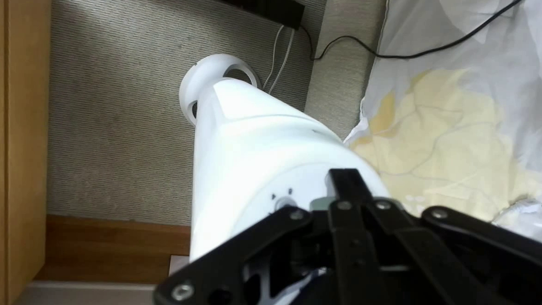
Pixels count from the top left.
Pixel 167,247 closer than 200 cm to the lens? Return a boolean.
true

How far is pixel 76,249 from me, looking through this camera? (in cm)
107.3 cm

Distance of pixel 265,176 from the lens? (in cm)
17.0 cm

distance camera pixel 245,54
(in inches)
41.2 in

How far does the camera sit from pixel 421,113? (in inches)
21.2 in

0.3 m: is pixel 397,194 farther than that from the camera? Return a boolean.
true

